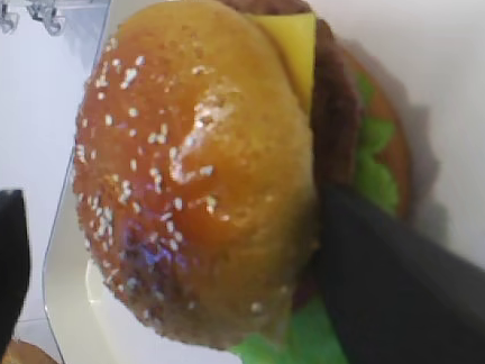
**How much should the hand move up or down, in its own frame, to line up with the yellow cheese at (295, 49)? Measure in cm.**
Up by 3.9 centimetres.

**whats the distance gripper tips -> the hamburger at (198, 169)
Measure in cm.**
Roughly 2.1 centimetres.

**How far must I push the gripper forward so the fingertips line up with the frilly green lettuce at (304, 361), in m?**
Roughly 0.025 metres.

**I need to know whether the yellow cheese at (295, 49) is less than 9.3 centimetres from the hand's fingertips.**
Yes.

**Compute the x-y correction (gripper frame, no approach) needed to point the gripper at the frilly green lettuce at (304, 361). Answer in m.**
Right by 0.041 metres, down by 0.057 metres.

